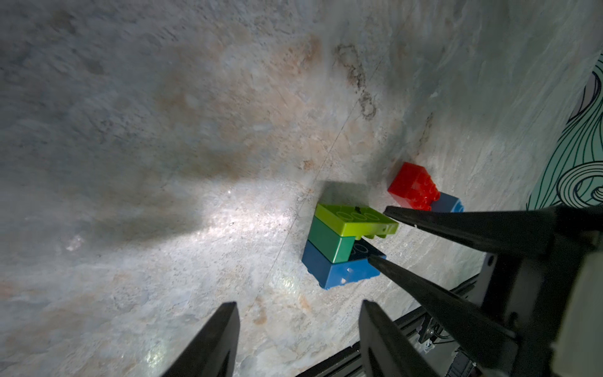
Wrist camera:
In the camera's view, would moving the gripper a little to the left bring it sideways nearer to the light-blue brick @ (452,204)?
no
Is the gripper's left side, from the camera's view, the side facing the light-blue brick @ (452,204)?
no
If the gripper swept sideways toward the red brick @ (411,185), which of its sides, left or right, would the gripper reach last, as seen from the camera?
right
